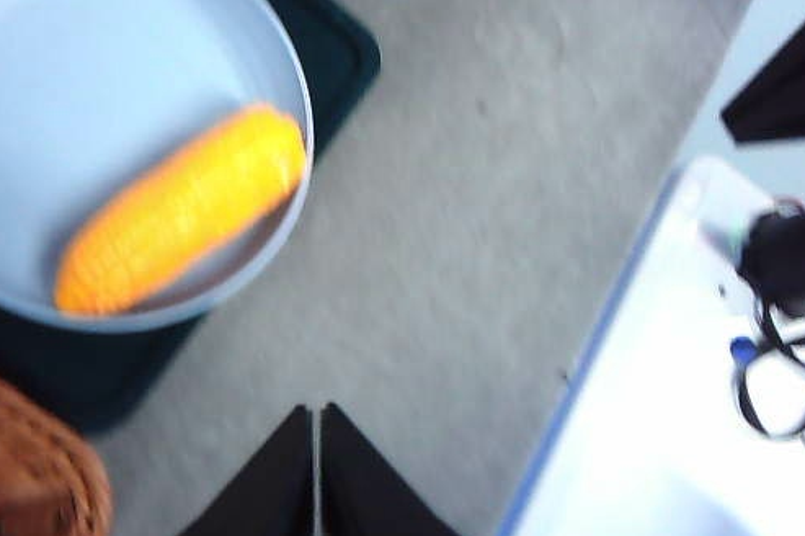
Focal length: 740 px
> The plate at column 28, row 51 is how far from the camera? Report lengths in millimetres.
about 379 millimetres
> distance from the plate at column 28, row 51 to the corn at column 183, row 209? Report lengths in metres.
about 0.124 metres
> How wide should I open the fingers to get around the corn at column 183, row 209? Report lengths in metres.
about 0.049 metres
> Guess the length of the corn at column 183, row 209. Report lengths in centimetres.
about 14.3 centimetres
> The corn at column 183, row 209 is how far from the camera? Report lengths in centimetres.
about 34.2 centimetres
